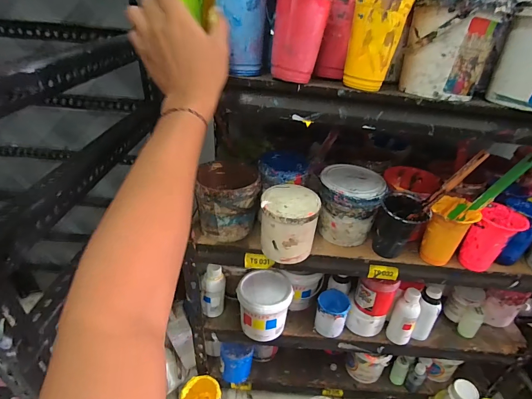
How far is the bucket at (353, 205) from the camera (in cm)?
64.4
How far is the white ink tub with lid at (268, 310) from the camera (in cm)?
75.6
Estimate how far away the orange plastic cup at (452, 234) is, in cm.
59.8
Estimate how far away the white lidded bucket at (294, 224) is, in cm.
58.5
